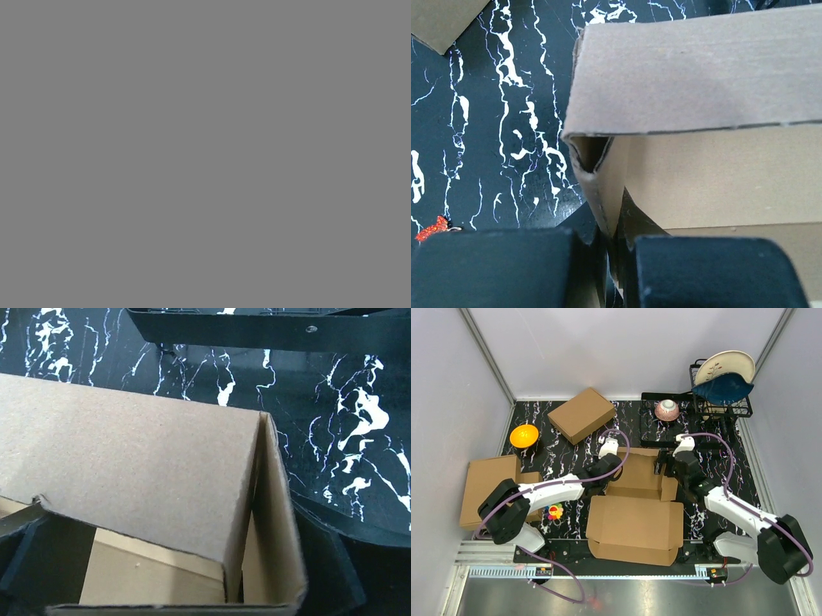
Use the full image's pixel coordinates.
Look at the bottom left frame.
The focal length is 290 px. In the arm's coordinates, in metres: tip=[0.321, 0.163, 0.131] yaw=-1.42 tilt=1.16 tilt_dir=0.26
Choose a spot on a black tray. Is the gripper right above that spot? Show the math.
Black tray: at (236, 325)
Going straight down, the gripper lands at: (176, 480)
Gap right in the image ≈ 0.035 m
Gap up in the image ≈ 0.127 m
Image right, in the arm's axes = (cos(yaw), sin(yaw)) = (cos(-1.42), sin(-1.42)) = (0.150, -0.989)
Image up, in the arm's axes = (-sin(yaw), cos(yaw)) = (0.989, 0.150)
Move = gap right × image right + gap up × image up = 0.035 × (0.150, -0.989) + 0.127 × (0.989, 0.150) = (0.131, -0.016) m
New position = tip + move = (0.321, 0.163) + (0.131, -0.016) = (0.452, 0.147) m
Distance to move = √(0.131² + (-0.016)²) = 0.132 m
Lined up (within 0.02 m)? 0.132 ≥ 0.02, so no
